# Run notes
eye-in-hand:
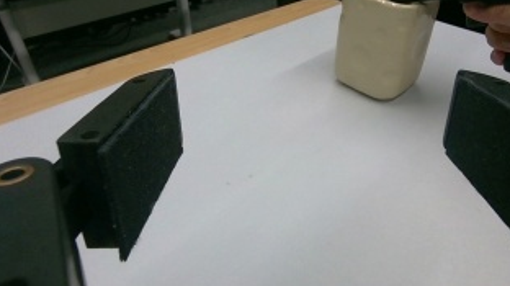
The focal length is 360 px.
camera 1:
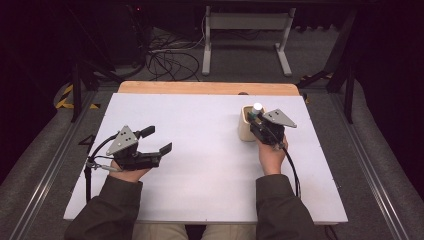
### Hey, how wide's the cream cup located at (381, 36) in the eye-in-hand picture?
approximately 0.093 metres

